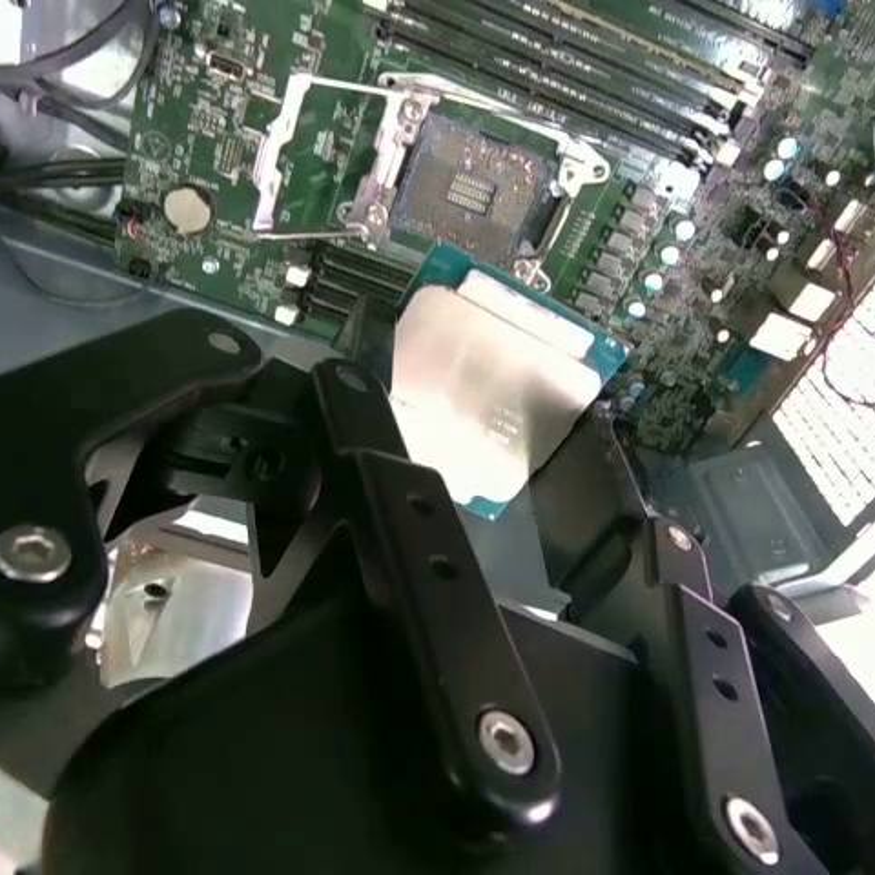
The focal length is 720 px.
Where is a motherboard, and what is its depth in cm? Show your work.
Position in the image: (637, 159)
Opposite edges: (119, 226), (821, 226)
Apparent size = 821 - 119 = 702 px
Real size: about 30.5 cm
Depth = focal length * real size / apparent size = 720 * 30.5 / 702 = 31.3 cm
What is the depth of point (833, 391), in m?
0.297
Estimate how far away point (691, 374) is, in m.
0.361
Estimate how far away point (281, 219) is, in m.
0.321
